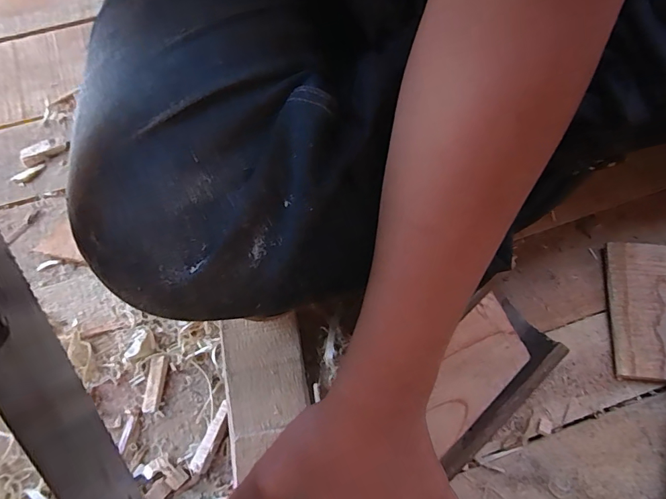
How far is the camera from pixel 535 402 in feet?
1.061

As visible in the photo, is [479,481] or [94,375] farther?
[94,375]

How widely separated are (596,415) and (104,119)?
38.7 centimetres

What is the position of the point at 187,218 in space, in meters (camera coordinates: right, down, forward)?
(-0.063, -0.014, 0.193)

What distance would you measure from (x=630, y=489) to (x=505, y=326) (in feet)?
0.515

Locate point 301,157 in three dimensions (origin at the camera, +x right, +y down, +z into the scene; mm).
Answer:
(-15, -45, 211)

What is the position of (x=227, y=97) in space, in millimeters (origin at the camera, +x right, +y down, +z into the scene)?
(-51, -75, 214)

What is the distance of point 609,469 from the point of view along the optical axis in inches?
11.82

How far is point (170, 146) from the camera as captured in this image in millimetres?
198

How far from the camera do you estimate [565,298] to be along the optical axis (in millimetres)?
348

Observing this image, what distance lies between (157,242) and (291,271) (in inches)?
2.53

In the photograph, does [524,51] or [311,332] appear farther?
[311,332]

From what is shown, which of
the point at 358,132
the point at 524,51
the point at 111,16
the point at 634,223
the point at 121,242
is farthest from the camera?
the point at 634,223

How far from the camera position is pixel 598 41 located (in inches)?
6.27

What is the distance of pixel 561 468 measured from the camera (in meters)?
0.304

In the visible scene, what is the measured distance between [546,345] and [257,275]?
0.233 metres

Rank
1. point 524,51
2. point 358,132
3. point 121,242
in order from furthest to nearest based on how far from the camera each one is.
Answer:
point 358,132
point 121,242
point 524,51

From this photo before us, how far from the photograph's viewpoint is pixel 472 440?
0.954 ft

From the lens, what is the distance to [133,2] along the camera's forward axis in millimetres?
251

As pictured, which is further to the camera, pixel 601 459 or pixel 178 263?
pixel 601 459

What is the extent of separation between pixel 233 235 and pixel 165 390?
0.213 meters

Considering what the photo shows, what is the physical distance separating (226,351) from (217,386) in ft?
0.130

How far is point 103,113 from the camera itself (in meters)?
0.213
